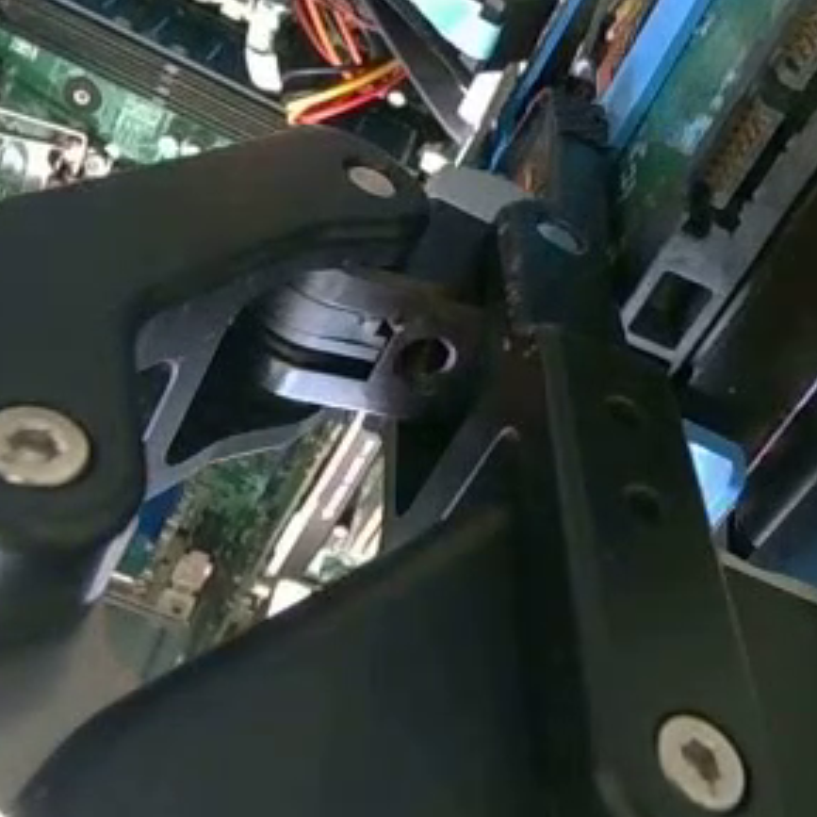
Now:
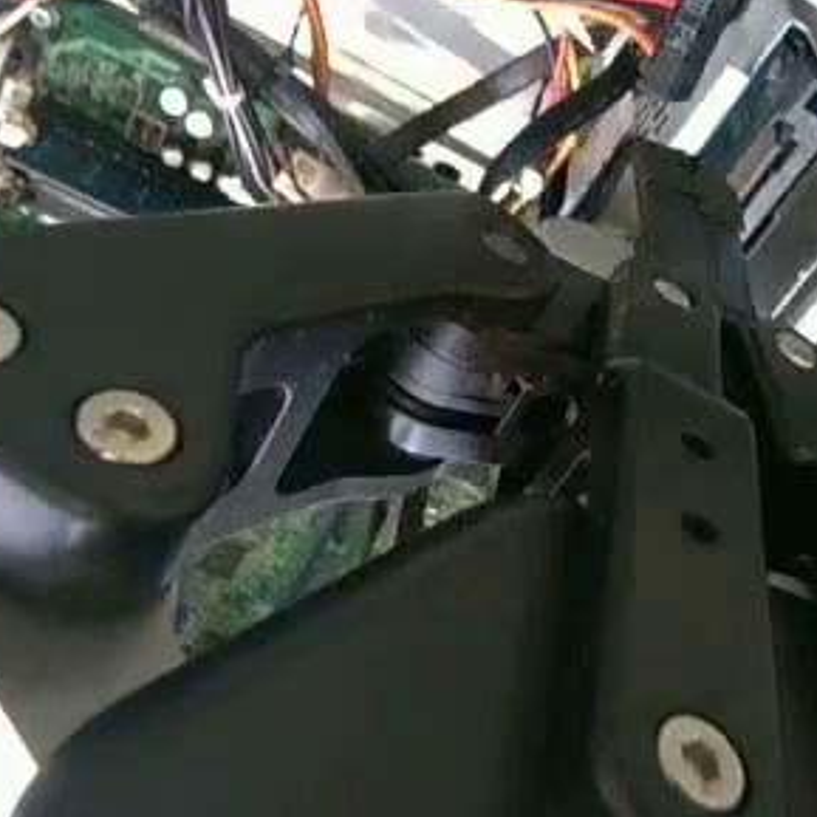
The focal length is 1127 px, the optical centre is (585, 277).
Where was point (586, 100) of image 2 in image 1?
out of view
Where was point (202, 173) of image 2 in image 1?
out of view
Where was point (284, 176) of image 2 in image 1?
out of view
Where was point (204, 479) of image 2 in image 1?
on the gripper
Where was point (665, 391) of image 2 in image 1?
on the gripper
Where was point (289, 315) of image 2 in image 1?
on the gripper
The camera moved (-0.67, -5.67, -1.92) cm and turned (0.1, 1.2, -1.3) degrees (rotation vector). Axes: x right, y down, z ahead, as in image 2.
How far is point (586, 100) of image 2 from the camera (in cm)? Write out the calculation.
Same point in image 1: out of view, so can't triangulate
Depth by eye ≈ 23.9 cm
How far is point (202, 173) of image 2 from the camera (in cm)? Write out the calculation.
Same point in image 1: out of view, so can't triangulate
Depth by eye ≈ 33.8 cm
